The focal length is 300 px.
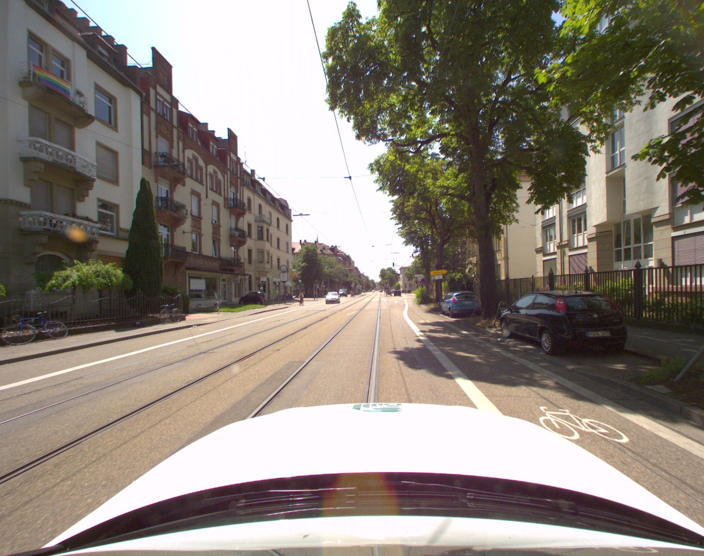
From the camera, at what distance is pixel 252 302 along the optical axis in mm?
33247

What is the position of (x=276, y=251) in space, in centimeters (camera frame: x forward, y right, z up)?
(5146, -1243, 432)

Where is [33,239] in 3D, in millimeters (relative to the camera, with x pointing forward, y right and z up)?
(15636, -15103, 1781)

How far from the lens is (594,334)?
625cm

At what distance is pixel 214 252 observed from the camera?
109ft

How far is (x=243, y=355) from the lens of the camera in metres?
7.42

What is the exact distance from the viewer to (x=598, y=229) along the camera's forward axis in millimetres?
19274

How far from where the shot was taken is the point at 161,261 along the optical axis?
16982 mm

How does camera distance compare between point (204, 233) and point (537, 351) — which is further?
point (204, 233)

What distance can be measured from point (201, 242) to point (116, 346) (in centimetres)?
2289

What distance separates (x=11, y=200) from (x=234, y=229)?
74.2ft

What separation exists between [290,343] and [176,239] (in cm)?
2283

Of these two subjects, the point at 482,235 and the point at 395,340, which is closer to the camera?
the point at 395,340

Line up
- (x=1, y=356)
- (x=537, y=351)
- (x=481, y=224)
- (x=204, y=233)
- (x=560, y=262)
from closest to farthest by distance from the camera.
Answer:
(x=537, y=351) → (x=1, y=356) → (x=481, y=224) → (x=560, y=262) → (x=204, y=233)

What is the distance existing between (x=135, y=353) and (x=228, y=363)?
3.48 metres

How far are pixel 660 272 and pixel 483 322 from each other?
18.4 ft

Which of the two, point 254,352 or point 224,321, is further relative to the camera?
point 224,321

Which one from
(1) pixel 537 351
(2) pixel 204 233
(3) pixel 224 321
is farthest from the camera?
(2) pixel 204 233

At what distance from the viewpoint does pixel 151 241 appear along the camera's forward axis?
16.4 meters

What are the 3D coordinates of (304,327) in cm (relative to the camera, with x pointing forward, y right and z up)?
(1295, -196, -208)

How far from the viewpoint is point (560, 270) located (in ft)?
77.4

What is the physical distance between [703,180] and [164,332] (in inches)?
621

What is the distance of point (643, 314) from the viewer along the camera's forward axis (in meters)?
11.8
